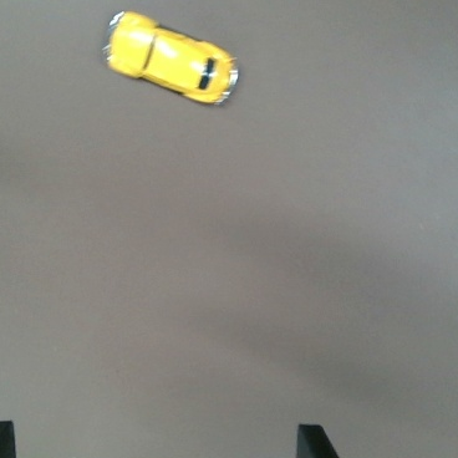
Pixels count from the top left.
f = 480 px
Does the yellow beetle car @ [193, 67] measure less than 2.5 cm from side to side? Reply YES or NO.
NO
What length does the yellow beetle car @ [193, 67] have in centimetres?
11.2 cm
